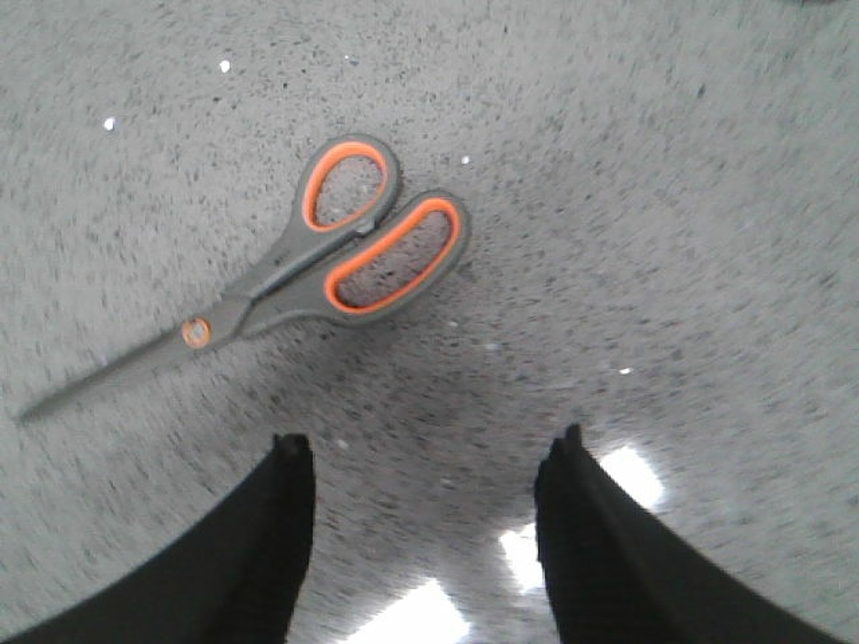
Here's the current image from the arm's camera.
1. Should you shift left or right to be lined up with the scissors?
left
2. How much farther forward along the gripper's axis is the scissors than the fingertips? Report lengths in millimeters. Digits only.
157
